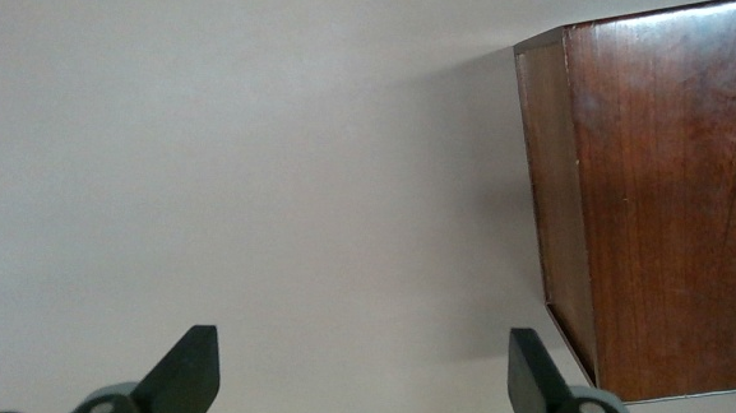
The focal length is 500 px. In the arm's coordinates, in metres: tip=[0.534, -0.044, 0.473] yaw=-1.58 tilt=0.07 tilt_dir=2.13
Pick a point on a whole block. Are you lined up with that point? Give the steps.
Whole block: pixel (661, 114)
Spot straight below the gripper: (408, 168)
Error right in the image ≈ 0.216 m
Error up in the image ≈ 0.070 m
Image right, in the arm's axes = (cos(yaw), sin(yaw)) = (cos(-1.58), sin(-1.58)) = (-0.009, -1.000)
Image up, in the arm's axes = (-sin(yaw), cos(yaw)) = (1.000, -0.009)
Move = error right · image right + error up · image up = 0.216 · (-0.009, -1.000) + 0.070 · (1.000, -0.009) = (0.068, -0.217) m
New position = tip + move = (0.534, -0.044) + (0.068, -0.217) = (0.602, -0.261) m
Length of the move = √(0.068² + (-0.217)²) = 0.227 m
Lined up (within 0.02 m)? 0.227 ≥ 0.02, so no
